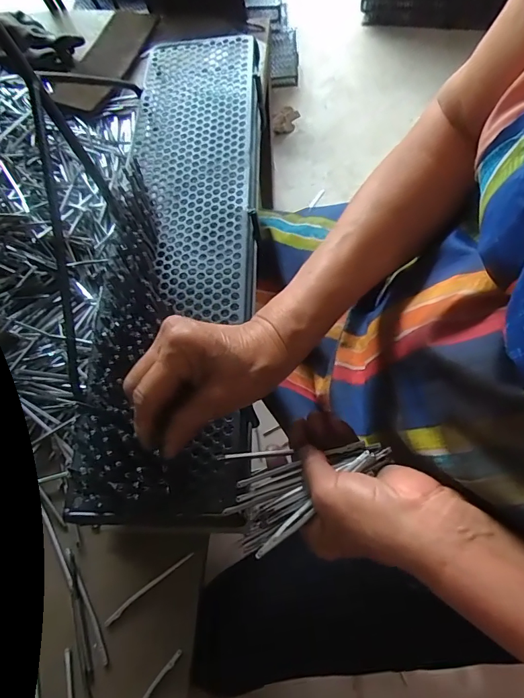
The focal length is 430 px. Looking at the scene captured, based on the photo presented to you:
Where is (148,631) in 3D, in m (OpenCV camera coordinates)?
(-0.103, 0.256, 0.391)

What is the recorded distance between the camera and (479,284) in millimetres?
258

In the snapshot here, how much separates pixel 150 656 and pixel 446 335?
0.371 metres

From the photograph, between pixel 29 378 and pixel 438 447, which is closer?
pixel 438 447

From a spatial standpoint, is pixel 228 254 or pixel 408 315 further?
pixel 228 254

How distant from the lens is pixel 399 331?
31.3cm

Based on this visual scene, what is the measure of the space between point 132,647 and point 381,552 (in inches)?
10.69

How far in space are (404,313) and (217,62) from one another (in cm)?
46.5

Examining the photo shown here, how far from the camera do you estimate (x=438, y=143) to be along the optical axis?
30.2 cm

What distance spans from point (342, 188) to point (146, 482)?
1109 millimetres

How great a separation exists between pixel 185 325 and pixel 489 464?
20.2cm

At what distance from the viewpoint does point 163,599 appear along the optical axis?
401 mm

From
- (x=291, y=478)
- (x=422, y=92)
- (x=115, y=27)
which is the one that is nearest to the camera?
(x=291, y=478)

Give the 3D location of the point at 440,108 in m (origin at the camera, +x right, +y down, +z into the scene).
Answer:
(0.125, -0.169, 0.302)

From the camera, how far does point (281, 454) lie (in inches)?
13.56

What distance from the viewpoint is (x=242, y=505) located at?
32.3cm

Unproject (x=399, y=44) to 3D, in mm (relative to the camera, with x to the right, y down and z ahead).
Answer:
(446, -988, 1398)

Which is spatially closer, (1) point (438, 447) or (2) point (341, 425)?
(1) point (438, 447)

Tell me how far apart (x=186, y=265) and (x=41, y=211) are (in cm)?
25.6

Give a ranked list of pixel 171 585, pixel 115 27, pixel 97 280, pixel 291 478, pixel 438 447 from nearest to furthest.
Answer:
pixel 438 447, pixel 291 478, pixel 171 585, pixel 97 280, pixel 115 27

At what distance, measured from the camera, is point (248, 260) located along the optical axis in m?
0.441

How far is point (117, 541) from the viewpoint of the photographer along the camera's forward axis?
423mm

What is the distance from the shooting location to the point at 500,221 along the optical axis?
210mm
